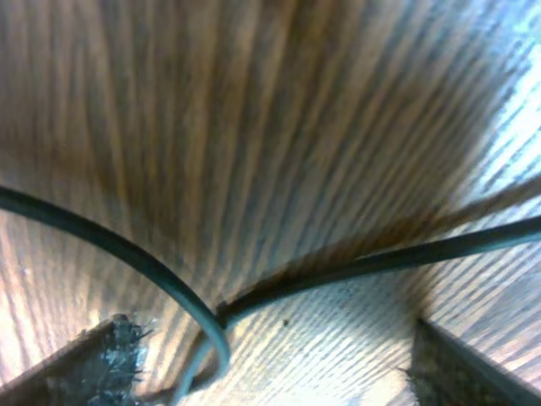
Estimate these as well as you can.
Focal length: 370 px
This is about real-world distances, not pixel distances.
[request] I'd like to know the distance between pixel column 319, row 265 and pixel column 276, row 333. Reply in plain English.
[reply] Around 3.3 centimetres.
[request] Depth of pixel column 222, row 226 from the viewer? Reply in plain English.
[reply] Maybe 7.5 centimetres.
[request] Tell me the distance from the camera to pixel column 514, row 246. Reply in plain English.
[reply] Roughly 6.8 centimetres.
